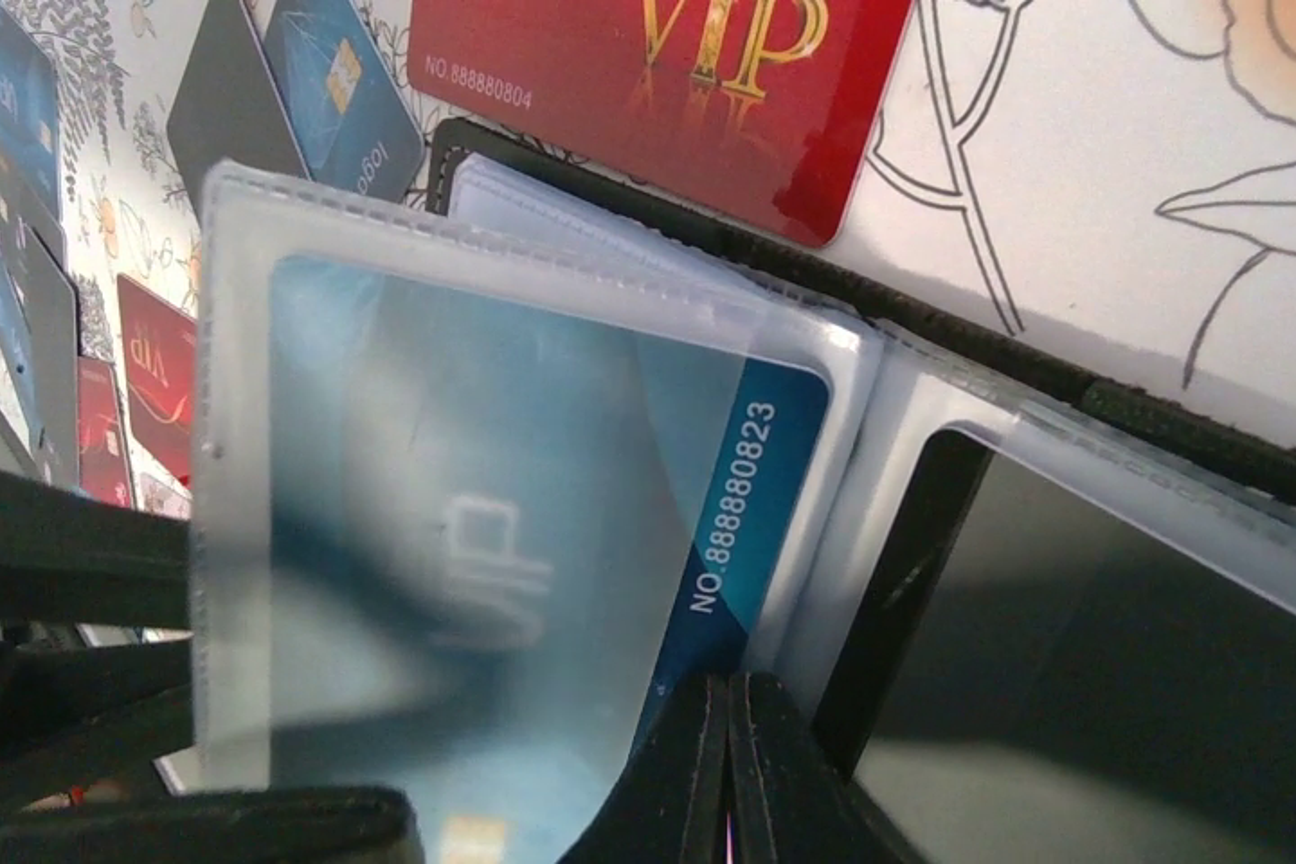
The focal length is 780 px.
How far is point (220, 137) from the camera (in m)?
0.171
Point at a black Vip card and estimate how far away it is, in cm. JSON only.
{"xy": [229, 125], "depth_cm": 16.7}
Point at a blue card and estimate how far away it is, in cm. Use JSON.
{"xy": [351, 121], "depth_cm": 13.7}
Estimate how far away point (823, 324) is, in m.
0.073
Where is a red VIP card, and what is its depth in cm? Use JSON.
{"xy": [155, 324], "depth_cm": 21.8}
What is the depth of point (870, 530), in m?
0.079
